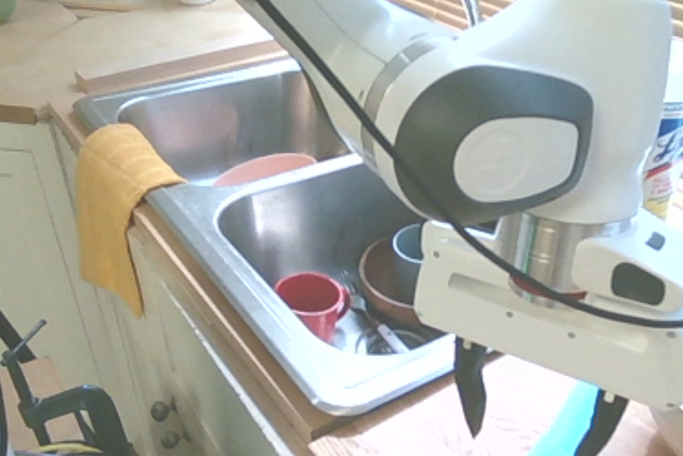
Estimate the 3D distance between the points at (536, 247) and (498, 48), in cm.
12.8
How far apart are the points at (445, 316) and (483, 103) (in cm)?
21.8
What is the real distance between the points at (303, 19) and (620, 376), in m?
0.300
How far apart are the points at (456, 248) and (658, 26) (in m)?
0.191
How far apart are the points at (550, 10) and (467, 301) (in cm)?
21.5
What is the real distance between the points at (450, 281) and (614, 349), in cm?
12.1
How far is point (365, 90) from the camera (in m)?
0.404
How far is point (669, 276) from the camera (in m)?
0.418
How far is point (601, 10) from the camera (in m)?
0.366
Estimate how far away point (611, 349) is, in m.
0.468
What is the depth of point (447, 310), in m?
0.534
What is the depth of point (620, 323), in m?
0.460
